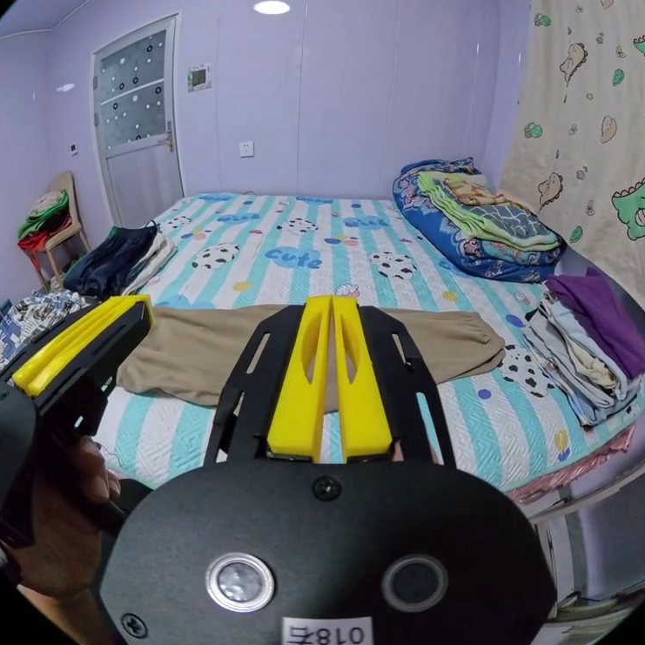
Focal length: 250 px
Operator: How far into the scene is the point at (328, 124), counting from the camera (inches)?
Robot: Depth: 47.4 inches.
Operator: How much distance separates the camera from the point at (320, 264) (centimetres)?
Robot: Roughly 85.5 centimetres from the viewpoint.
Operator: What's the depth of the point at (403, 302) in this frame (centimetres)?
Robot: 71.7 centimetres or so.
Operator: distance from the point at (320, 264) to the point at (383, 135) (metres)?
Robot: I'd say 1.103 metres.
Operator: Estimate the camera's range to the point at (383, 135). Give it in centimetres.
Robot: About 123.0 centimetres.
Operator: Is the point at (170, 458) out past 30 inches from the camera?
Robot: No.
